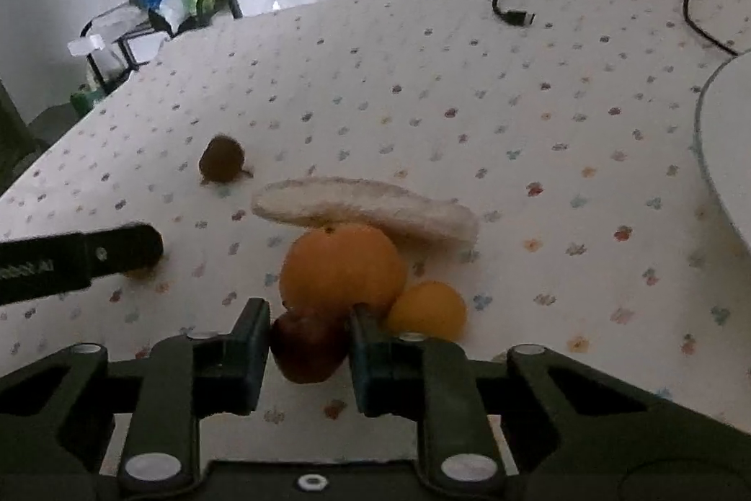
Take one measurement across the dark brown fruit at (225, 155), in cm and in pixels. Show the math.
Physical size ≈ 2.5 cm
Endpoints: (213, 181), (234, 139)
Size in pixels = √((234 − 213)² + (181 − 139)²) = 47 px
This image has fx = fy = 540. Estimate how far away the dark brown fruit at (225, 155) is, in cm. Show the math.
Distance = focal length × physical size / size in pixels = 540 × 2.5 / 47 = 28.7 cm
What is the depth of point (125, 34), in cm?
190.8
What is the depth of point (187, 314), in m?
0.218
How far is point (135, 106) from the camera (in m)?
0.429
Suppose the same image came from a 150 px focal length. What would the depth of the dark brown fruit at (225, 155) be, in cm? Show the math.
Distance = focal length × physical size / size in pixels = 150 × 2.5 / 47 = 8.0 cm
